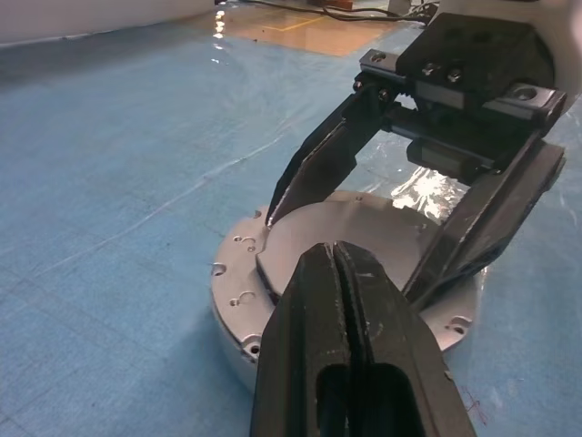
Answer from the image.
1. how far behind the motor housing seen at x=229, y=305, depth-wise, is the spot at pixel x=278, y=188, in centimeters? Digits only.
2.2
2. Is the spot at pixel x=17, y=244 nearer to the camera than the spot at pixel x=563, y=66, or the other way round?
spot at pixel x=563, y=66
3. Looking at this photo, what's the depth of the spot at pixel x=24, y=269, in centimeters? Digits only.
16.4
